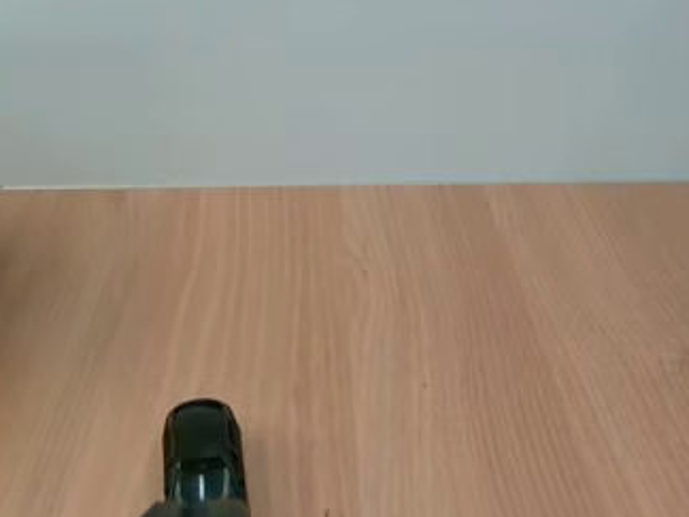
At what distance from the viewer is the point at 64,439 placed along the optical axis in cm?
30.4

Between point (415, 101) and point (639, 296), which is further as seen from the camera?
point (415, 101)

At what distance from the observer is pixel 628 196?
0.478 metres

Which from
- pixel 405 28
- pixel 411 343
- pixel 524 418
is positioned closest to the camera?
pixel 524 418

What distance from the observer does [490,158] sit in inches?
19.06

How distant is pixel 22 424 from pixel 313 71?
245 millimetres

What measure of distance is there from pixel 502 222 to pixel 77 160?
245 mm

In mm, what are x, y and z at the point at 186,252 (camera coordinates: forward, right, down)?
(423, -82, -3)

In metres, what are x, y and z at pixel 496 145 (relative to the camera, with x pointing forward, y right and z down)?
(0.481, 0.086, -0.063)

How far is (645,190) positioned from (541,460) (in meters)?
0.236

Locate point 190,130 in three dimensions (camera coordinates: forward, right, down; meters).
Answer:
(0.470, -0.088, -0.072)

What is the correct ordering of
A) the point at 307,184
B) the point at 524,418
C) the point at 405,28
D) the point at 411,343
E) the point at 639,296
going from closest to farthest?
the point at 524,418, the point at 411,343, the point at 639,296, the point at 405,28, the point at 307,184

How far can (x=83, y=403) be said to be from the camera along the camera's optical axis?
323mm

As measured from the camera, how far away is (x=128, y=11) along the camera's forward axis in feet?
1.426

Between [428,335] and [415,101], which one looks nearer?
[428,335]

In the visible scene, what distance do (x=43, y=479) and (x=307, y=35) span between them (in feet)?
0.880

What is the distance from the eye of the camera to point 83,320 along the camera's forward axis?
0.370 metres

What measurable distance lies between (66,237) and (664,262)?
30.7cm

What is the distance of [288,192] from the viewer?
0.480 m

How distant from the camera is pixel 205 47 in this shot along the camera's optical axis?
446 millimetres

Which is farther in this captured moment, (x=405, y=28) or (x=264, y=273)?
(x=405, y=28)

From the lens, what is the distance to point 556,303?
1.266 feet

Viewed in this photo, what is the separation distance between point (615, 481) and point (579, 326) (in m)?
0.093
